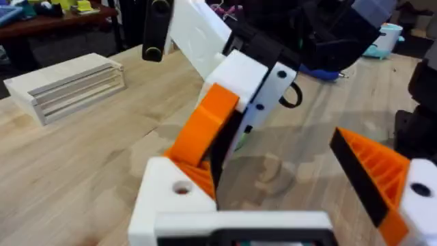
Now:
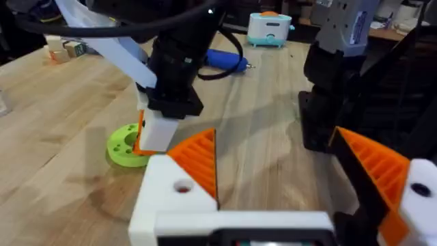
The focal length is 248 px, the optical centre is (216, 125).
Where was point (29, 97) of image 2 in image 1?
[140, 79]
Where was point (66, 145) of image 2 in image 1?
[162, 123]
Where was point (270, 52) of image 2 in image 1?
[368, 63]
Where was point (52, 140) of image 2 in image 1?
[152, 116]
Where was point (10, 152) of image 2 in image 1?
[122, 120]
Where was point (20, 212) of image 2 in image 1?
[125, 167]
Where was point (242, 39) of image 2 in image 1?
hidden
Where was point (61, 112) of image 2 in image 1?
[162, 95]
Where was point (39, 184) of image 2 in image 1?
[140, 150]
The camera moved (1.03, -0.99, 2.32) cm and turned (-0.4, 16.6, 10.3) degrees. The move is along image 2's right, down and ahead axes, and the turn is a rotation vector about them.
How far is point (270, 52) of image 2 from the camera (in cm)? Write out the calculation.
Match in image 1: (368, 63)
Lens distortion: small
Without the rotation = (368, 63) rotated by (0.4, -16.6, -10.3) degrees = (271, 51)
Shift in x = 271 - 270 = 1 px, too small to triangulate
Depth ≈ 79.5 cm
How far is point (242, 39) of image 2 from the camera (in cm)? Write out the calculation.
Match in image 1: hidden, so can't triangulate
Depth ≈ 86.6 cm
